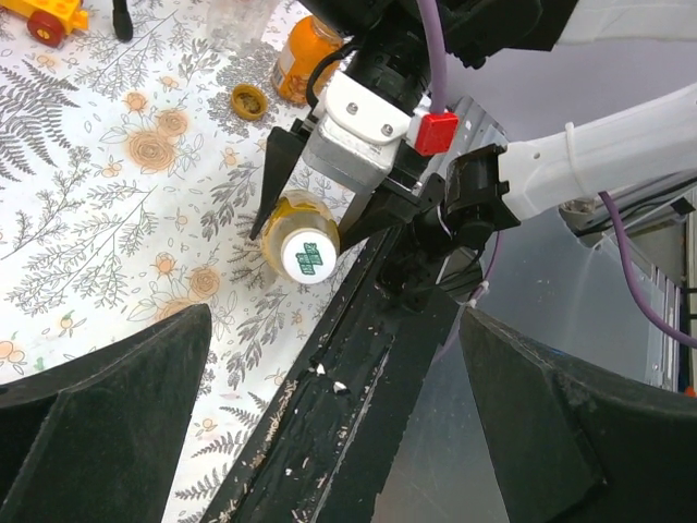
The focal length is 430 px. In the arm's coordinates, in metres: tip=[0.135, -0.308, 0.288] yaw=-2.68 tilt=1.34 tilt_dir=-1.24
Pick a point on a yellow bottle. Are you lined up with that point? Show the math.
Yellow bottle: at (301, 233)
Where the gripper would land if lowered straight down: (188, 400)
Offset right in the image ~ 0.011 m
Offset up in the image ~ 0.066 m
Image right, in the arm's axes = (cos(yaw), sin(yaw)) = (cos(-2.68), sin(-2.68)) = (-0.895, -0.445)
Image up, in the arm's axes = (-sin(yaw), cos(yaw)) = (0.445, -0.895)
Move = offset right * image right + offset up * image up = 0.011 * (-0.895, -0.445) + 0.066 * (0.445, -0.895) = (0.020, -0.064) m
New position = tip + move = (0.135, -0.308) + (0.020, -0.064) = (0.155, -0.372) m
Distance to move = sqrt(0.020**2 + (-0.064)**2) = 0.067 m
Lined up (within 0.02 m)? 0.067 >= 0.02, so no
